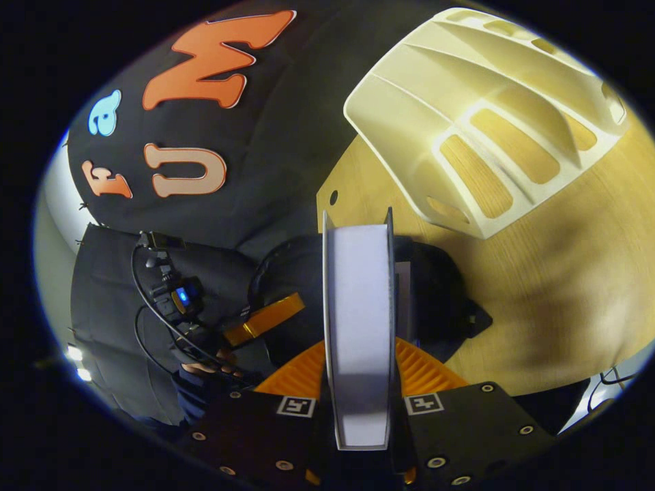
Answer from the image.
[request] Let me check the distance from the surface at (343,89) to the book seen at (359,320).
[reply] Estimated: 59.5 centimetres.
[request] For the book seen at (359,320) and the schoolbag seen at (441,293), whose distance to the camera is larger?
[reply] The schoolbag is the more distant one.
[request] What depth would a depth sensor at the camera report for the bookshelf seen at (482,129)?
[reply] Depth: 21.6 centimetres.
